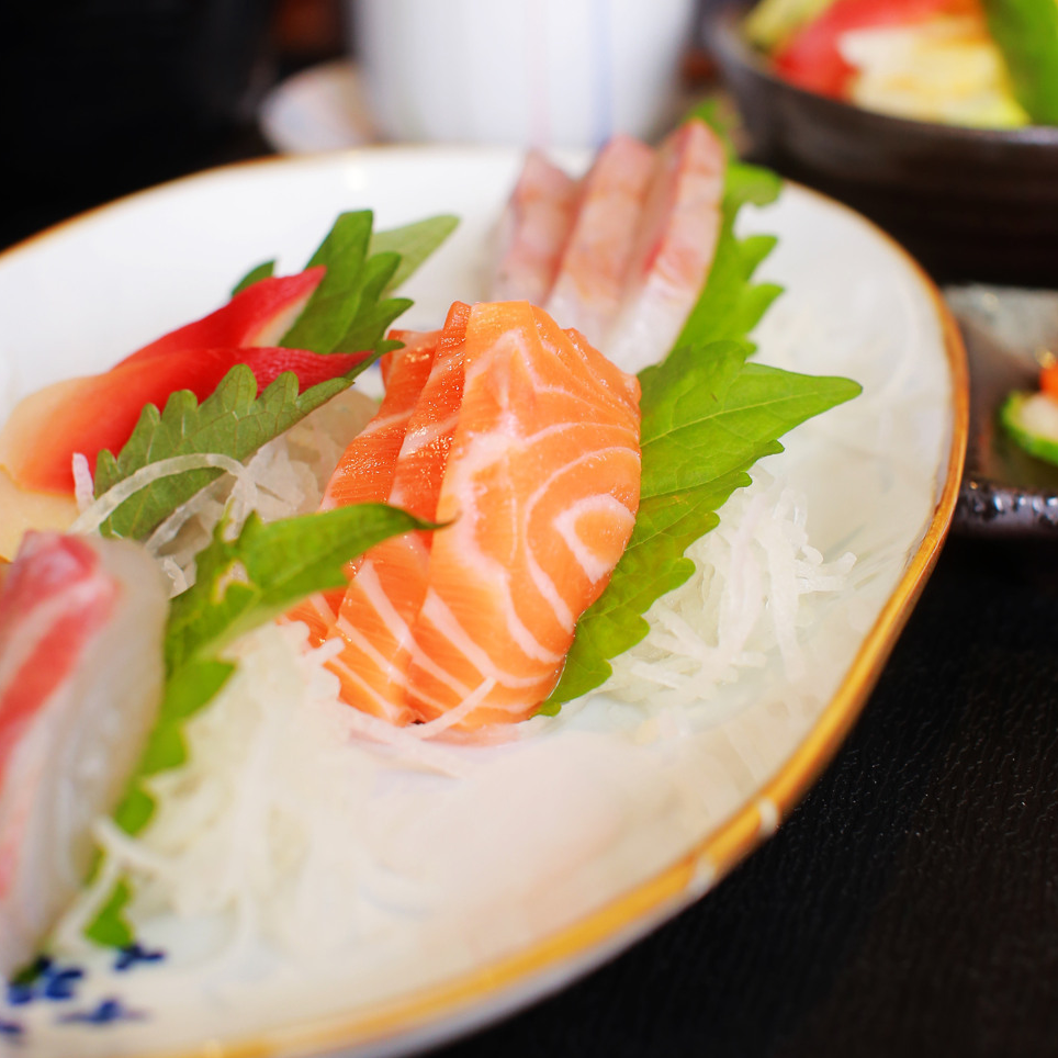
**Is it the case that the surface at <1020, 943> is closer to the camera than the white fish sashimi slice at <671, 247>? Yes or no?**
yes

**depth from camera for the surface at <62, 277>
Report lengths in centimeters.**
36 cm

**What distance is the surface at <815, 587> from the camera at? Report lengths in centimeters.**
28 cm

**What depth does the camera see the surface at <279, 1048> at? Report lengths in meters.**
0.22 m

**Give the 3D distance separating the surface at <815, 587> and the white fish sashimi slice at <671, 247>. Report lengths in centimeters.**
8 cm

